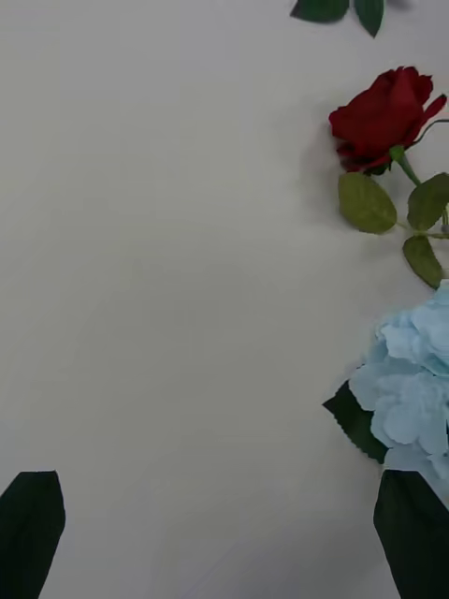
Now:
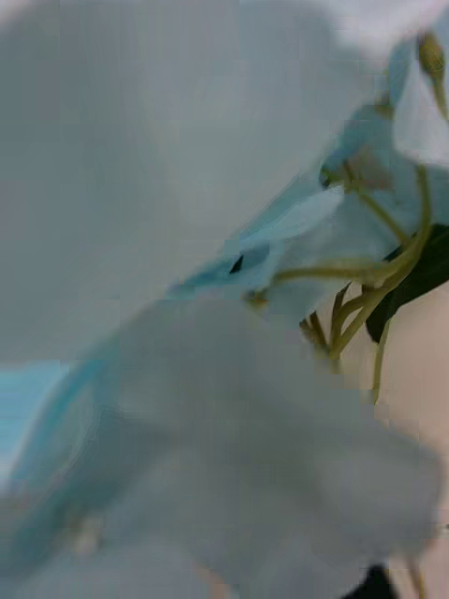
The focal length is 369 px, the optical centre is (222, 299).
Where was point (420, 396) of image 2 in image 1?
out of view
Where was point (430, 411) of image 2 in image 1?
out of view
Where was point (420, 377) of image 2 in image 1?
out of view
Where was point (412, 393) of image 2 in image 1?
out of view
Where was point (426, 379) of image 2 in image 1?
out of view
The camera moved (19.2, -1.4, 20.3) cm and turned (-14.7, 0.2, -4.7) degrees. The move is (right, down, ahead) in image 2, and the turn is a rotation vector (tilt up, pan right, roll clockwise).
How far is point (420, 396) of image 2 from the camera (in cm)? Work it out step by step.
In image 1: out of view, so can't triangulate
Estimated depth: about 13.0 cm
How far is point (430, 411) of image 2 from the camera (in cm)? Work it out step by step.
In image 1: out of view, so can't triangulate
Estimated depth: about 13.1 cm
